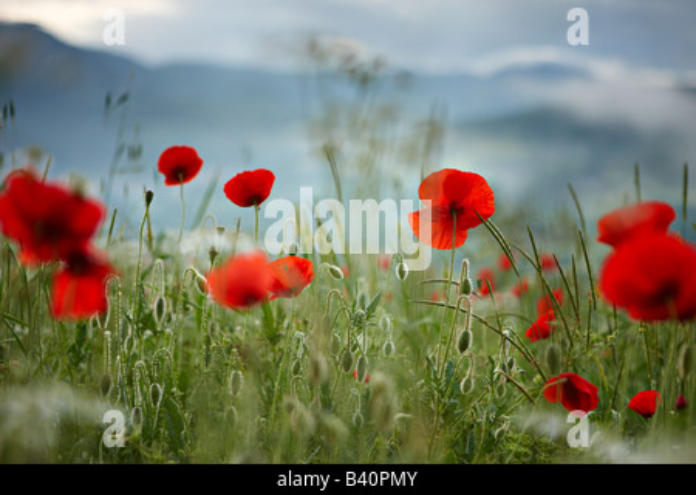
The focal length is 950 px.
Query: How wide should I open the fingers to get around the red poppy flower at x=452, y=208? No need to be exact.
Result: I'd say 7 cm.
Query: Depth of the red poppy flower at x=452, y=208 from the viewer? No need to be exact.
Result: Somewhere near 79 cm.
